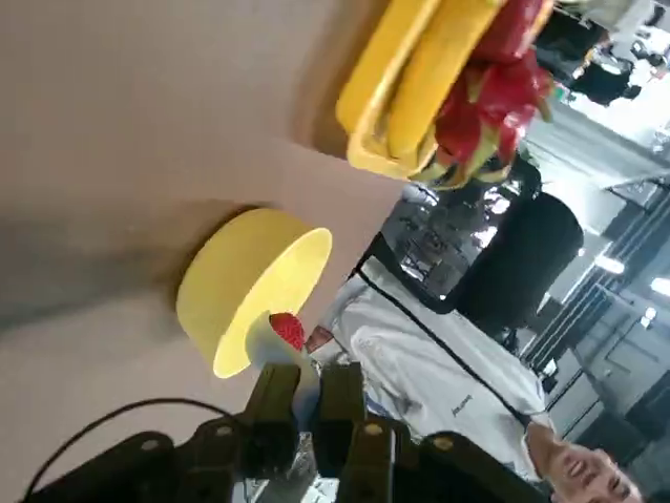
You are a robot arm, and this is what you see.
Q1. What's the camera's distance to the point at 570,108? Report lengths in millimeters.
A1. about 5212 mm

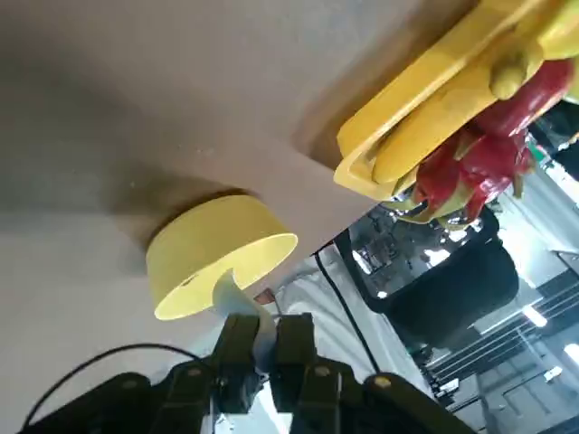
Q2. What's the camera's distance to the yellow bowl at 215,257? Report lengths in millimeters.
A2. about 211 mm

